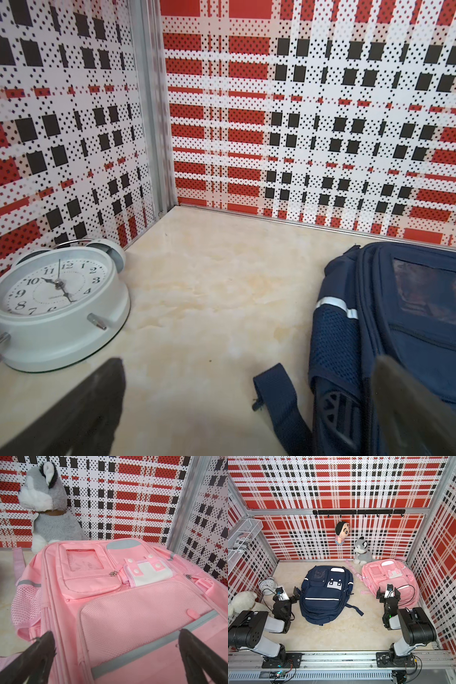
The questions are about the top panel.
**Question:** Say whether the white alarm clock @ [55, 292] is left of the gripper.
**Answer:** Yes.

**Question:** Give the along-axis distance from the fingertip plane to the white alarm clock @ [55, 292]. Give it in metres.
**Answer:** 0.131

